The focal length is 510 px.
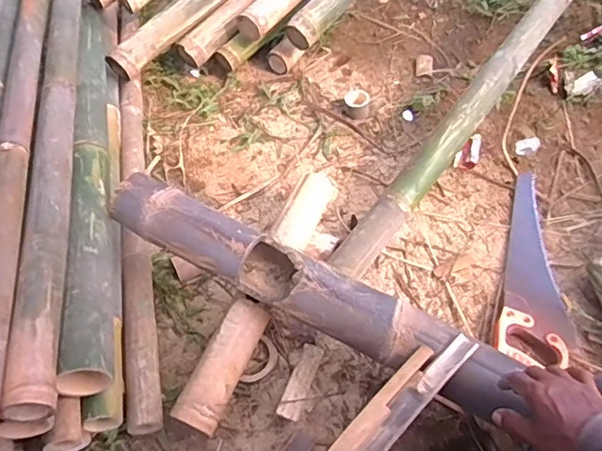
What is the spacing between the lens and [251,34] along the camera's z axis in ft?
4.166

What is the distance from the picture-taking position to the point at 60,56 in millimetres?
1042

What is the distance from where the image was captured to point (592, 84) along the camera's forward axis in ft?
4.005

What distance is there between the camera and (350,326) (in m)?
0.753

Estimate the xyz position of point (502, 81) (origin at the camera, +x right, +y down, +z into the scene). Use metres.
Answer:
(0.425, -0.305, 1.079)

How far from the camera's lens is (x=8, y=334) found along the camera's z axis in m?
0.624

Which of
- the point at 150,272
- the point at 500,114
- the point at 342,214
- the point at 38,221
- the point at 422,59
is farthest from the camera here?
the point at 422,59

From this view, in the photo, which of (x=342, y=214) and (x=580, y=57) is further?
(x=580, y=57)

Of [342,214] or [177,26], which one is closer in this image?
[342,214]

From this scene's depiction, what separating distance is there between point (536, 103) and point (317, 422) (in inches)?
36.22

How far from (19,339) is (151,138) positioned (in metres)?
0.721

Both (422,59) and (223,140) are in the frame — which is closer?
(223,140)

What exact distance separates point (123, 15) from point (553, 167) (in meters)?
1.197

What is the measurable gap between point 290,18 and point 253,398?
0.918 metres

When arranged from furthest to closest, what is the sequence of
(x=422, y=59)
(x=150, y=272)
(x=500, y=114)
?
(x=422, y=59), (x=500, y=114), (x=150, y=272)

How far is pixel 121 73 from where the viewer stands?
49.80 inches

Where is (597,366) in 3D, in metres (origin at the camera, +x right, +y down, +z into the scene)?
(0.486, 0.232, 0.839)

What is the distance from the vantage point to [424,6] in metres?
1.509

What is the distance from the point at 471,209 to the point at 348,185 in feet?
0.864

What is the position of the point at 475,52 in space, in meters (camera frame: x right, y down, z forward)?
(0.462, -0.458, 1.352)

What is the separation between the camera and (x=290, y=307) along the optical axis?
0.781 meters

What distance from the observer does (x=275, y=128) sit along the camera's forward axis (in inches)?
49.16

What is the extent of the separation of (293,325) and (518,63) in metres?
0.736
